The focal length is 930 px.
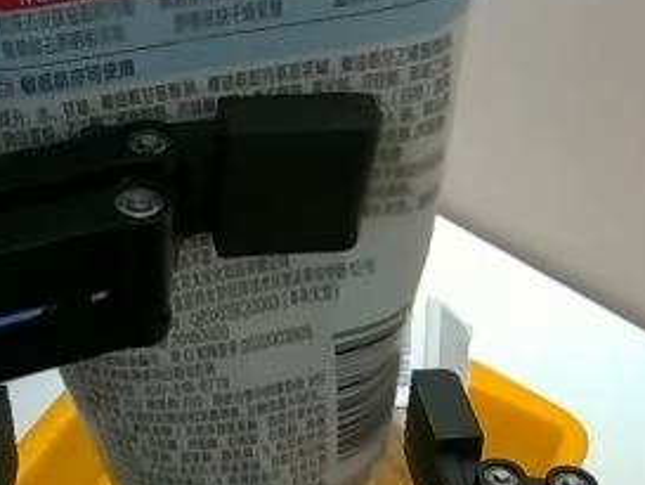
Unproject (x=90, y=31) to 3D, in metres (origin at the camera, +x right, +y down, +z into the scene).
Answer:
(-0.027, -0.025, 0.106)

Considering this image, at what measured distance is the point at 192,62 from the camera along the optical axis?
11.2cm

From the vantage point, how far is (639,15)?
498 mm

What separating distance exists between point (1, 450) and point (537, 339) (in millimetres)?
410

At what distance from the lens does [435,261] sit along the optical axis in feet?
1.802

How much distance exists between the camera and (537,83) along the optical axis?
1.784 ft

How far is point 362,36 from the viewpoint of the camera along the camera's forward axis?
111 millimetres

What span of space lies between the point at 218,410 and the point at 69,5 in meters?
0.061

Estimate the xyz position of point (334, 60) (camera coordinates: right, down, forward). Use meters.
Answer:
(0.001, -0.022, 0.117)

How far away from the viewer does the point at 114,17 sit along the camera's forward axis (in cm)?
10.6

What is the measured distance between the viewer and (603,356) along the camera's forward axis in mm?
527

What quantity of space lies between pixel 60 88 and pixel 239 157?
0.075 ft

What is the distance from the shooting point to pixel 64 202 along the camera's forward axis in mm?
100

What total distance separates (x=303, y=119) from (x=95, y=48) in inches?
1.02

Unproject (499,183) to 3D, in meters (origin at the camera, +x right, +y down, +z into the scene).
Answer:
(0.105, -0.035, 0.586)

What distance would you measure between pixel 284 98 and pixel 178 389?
1.72 inches

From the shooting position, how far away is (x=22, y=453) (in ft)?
1.047
